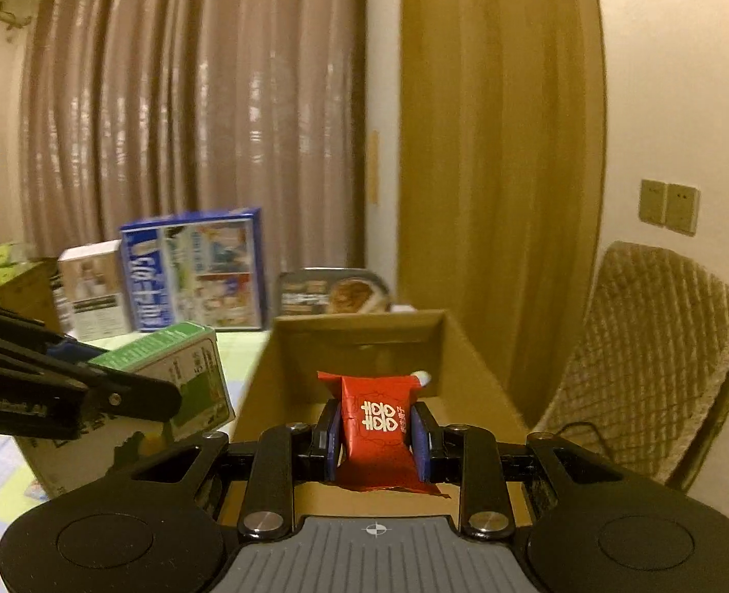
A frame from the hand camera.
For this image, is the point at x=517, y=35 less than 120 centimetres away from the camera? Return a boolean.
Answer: true
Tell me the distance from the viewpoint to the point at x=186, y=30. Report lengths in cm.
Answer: approximately 119.4 centimetres
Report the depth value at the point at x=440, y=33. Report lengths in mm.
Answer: approximately 631 millimetres
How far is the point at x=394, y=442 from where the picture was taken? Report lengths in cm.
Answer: approximately 11.7 centimetres
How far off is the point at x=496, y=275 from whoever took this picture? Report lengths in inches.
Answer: approximately 31.9 inches
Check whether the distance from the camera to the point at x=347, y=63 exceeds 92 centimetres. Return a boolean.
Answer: true
